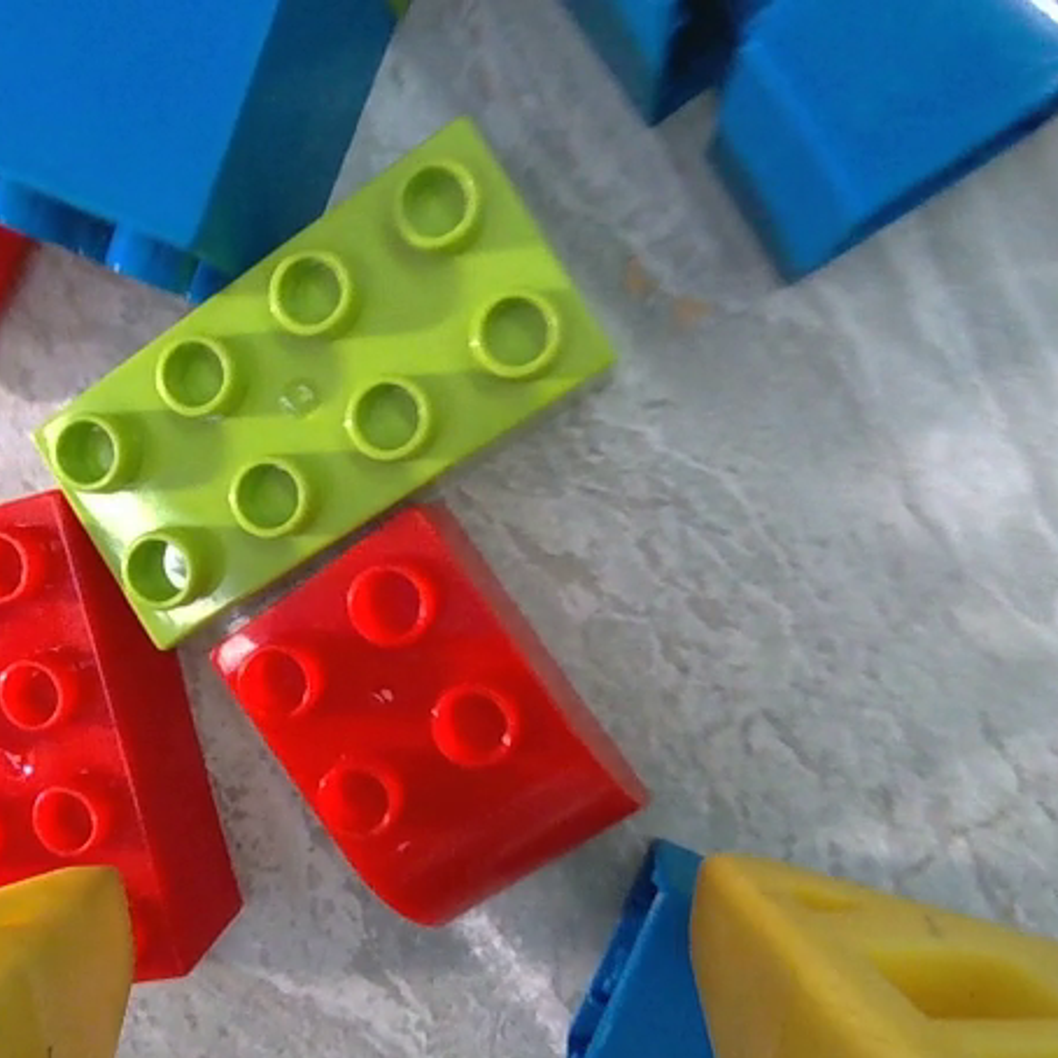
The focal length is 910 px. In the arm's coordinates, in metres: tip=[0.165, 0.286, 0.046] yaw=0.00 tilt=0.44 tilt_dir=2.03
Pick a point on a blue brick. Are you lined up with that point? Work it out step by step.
Blue brick: pixel (161, 138)
Going straight down, the gripper lands at: (434, 857)
Offset right in the picture ≈ -0.024 m
Offset up in the picture ≈ 0.079 m
Picture right, in the arm's axes = (cos(yaw), sin(yaw)) = (cos(0.00), sin(0.00)) = (1.000, 0.000)
Picture up, in the arm's axes = (-sin(yaw), cos(yaw)) = (0.000, 1.000)
Move = offset right × picture right + offset up × picture up = -0.024 × (1.000, 0.000) + 0.079 × (0.000, 1.000) = (-0.024, 0.079) m
New position = tip + move = (0.165, 0.286) + (-0.024, 0.079) = (0.141, 0.365) m
Distance to move = √((-0.024)² + 0.079²) = 0.083 m
Lined up (within 0.02 m)? 0.083 ≥ 0.02, so no
